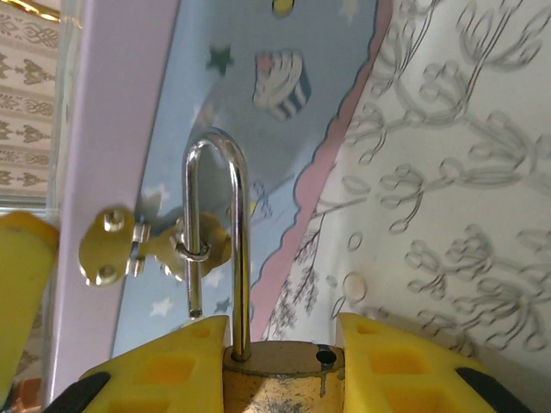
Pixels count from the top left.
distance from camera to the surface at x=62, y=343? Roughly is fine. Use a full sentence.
The depth of the surface at x=62, y=343 is 4 inches.
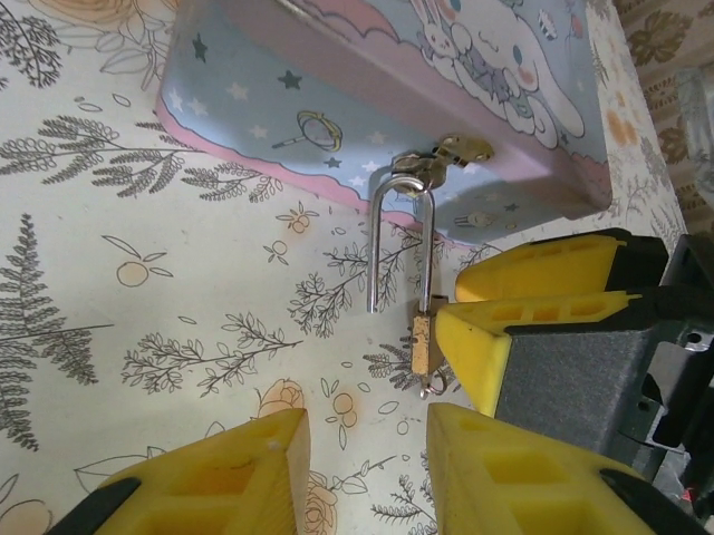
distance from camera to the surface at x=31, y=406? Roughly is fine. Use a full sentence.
The depth of the surface at x=31, y=406 is 4 inches.
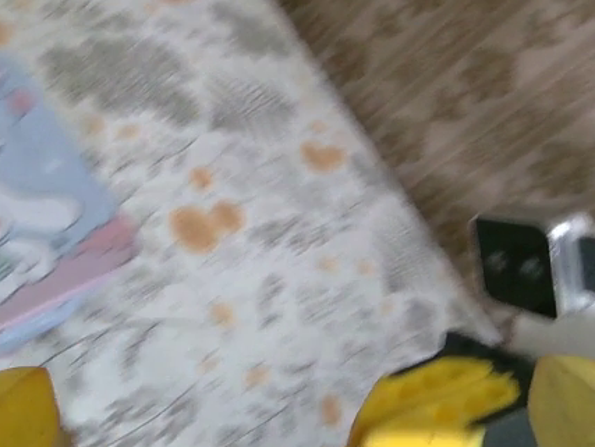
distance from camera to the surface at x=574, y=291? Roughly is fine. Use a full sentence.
The depth of the surface at x=574, y=291 is 8 inches.
